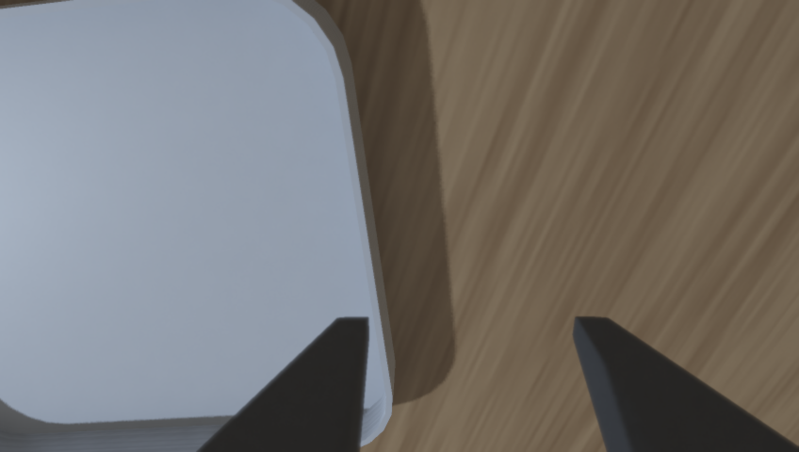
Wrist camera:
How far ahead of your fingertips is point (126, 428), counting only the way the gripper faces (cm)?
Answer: 10.0 cm.
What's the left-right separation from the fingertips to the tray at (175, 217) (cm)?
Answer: Left 9.5 cm.
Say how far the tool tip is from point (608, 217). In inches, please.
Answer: 4.6 in.
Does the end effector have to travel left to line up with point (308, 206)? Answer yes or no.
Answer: Yes.
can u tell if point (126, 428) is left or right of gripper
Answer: Left.
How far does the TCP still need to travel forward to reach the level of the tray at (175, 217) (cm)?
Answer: 9.9 cm.
